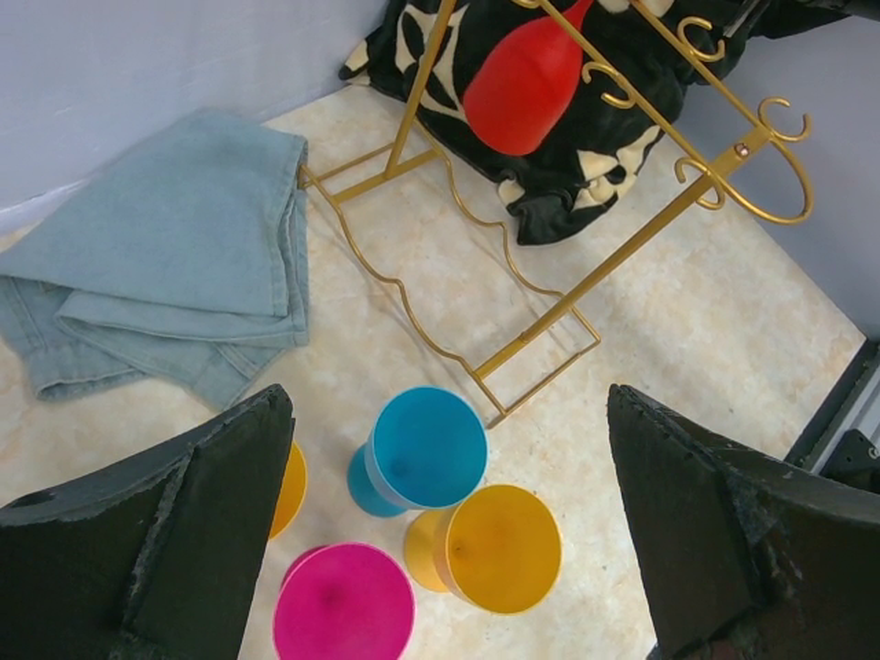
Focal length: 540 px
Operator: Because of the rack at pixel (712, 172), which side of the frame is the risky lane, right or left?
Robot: Right
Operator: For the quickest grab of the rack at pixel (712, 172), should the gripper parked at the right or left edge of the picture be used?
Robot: Right
